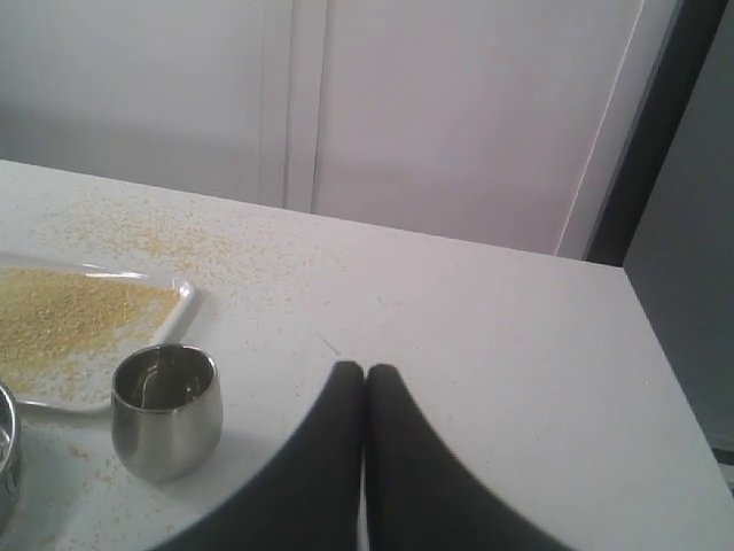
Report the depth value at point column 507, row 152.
1051 millimetres or so.
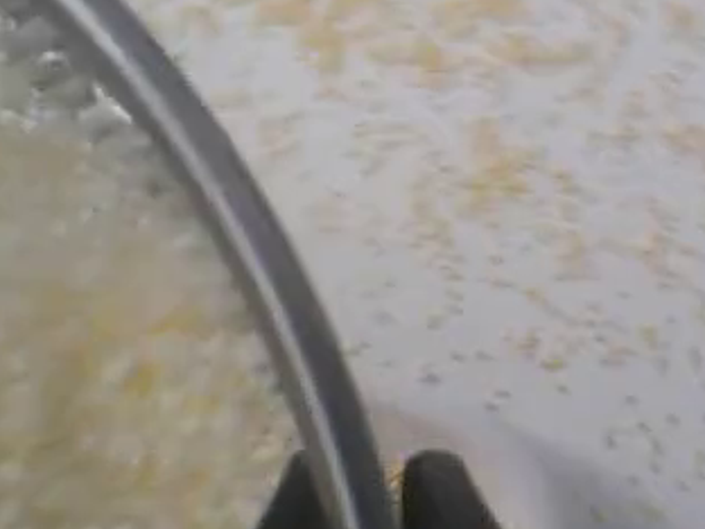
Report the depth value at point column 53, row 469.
135 millimetres or so.
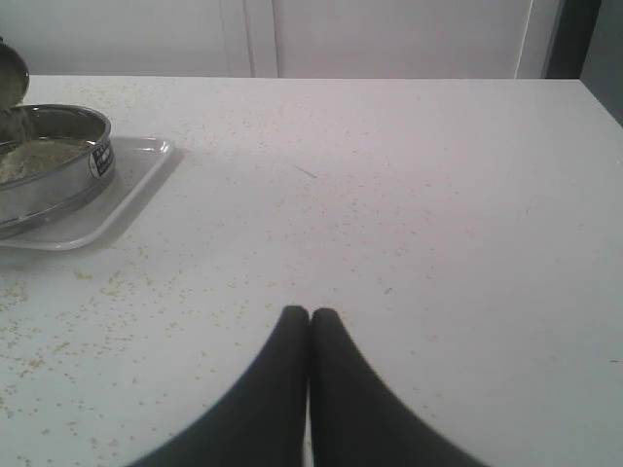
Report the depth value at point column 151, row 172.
497 millimetres or so.
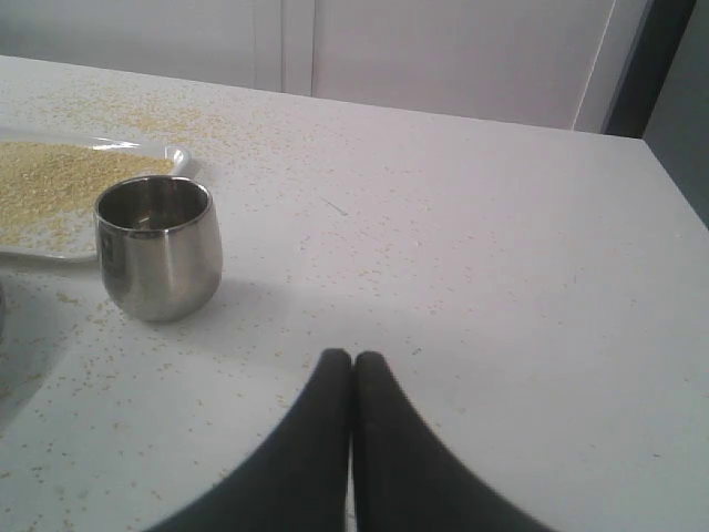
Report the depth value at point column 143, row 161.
540 millimetres or so.
